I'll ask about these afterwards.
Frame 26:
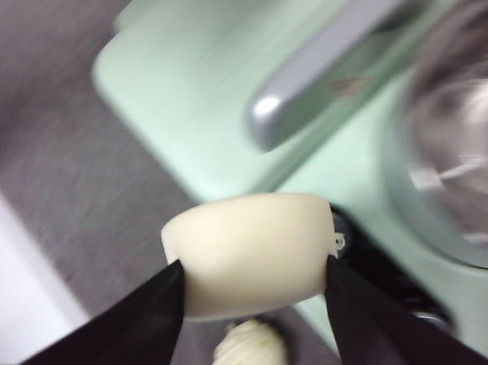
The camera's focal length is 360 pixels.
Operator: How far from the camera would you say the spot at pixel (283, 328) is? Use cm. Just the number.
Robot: 29.6
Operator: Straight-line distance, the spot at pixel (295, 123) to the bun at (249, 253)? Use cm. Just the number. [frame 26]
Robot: 14.1
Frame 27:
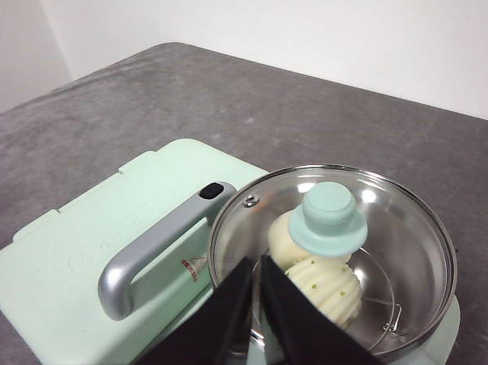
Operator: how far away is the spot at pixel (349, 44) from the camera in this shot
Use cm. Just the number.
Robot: 65.9
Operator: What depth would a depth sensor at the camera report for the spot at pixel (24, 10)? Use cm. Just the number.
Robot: 113.0
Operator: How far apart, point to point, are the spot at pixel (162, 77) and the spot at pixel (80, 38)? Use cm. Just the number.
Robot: 61.9
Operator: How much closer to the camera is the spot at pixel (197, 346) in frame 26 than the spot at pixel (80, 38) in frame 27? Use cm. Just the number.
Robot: 92.9
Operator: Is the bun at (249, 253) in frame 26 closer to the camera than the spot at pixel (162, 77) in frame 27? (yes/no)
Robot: yes
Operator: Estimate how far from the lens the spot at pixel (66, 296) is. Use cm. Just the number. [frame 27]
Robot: 29.1
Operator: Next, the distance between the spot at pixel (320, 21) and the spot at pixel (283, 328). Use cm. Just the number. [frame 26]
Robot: 23.5
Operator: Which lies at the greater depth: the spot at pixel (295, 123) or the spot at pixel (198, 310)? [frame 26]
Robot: spot at pixel (295, 123)
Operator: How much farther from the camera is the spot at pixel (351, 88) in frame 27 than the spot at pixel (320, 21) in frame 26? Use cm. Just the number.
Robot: 44.4
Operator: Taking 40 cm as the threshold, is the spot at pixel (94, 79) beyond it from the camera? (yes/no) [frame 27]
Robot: yes
